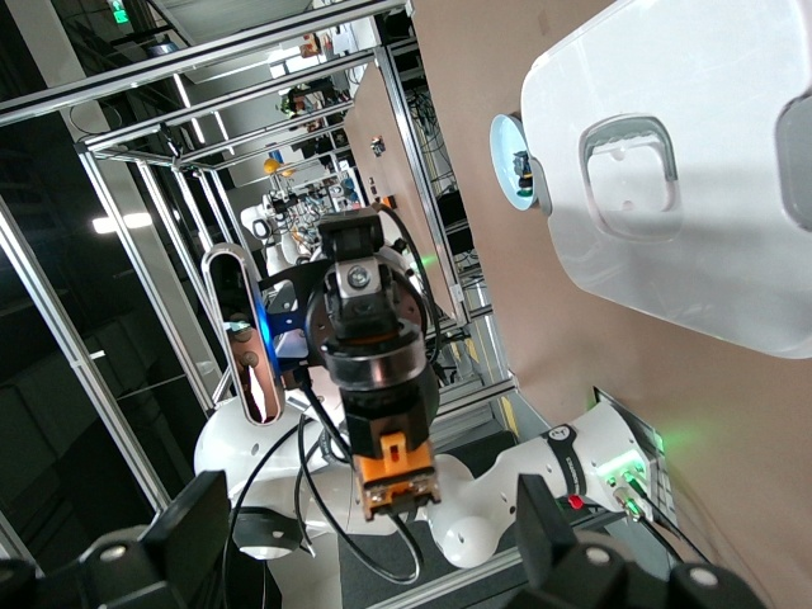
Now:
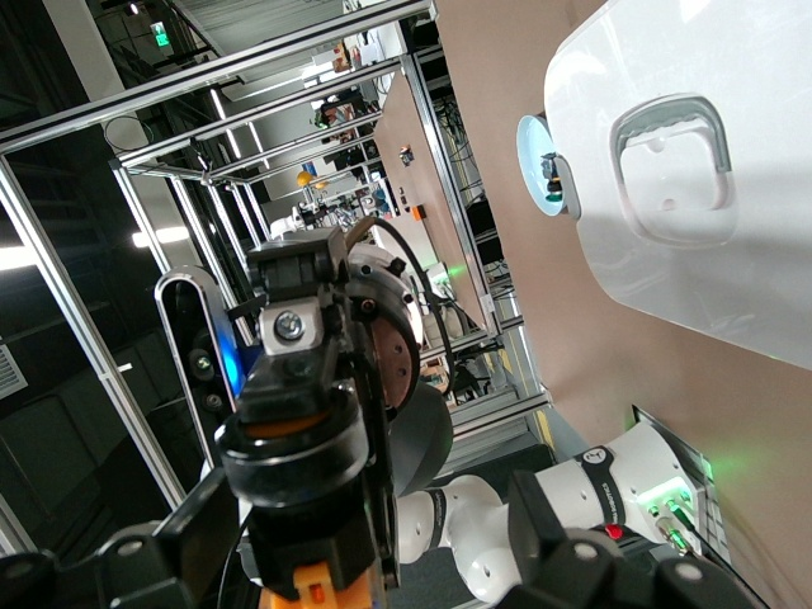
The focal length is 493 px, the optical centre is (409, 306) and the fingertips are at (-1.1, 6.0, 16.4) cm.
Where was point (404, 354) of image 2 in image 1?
[415, 314]
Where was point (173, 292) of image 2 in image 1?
[218, 265]
